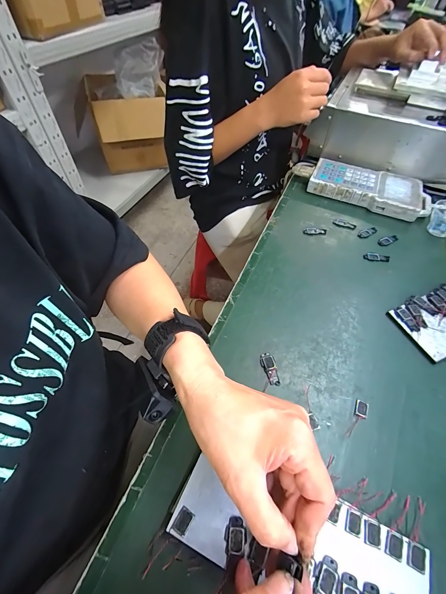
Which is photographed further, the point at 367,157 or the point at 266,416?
the point at 367,157

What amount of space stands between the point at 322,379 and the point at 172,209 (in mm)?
1494

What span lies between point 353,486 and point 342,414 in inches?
2.53

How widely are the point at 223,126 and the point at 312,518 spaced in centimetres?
63.4

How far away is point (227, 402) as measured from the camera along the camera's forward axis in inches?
7.69

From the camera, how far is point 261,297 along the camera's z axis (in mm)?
384

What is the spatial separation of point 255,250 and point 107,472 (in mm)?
373

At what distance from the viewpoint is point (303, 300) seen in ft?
1.257

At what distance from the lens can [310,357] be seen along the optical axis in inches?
13.02

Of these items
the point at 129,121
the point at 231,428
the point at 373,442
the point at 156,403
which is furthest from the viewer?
the point at 129,121

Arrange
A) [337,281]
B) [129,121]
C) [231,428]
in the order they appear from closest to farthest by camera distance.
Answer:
[231,428] < [337,281] < [129,121]

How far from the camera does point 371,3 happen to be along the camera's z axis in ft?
5.135

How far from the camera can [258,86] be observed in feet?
1.768

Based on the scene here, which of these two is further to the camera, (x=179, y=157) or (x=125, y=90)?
(x=125, y=90)

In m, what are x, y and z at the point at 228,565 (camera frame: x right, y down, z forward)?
(0.005, 0.207, 0.211)

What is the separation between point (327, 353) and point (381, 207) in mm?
320

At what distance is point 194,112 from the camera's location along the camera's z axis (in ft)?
1.698

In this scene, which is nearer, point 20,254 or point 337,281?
point 20,254

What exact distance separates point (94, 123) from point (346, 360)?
4.494 ft

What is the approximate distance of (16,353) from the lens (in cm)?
19.9

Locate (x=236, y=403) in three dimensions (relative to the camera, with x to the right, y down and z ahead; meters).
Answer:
(0.010, 0.076, 0.195)

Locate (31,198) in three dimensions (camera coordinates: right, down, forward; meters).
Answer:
(-0.137, -0.071, 0.196)

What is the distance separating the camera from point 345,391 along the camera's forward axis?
30.9 centimetres
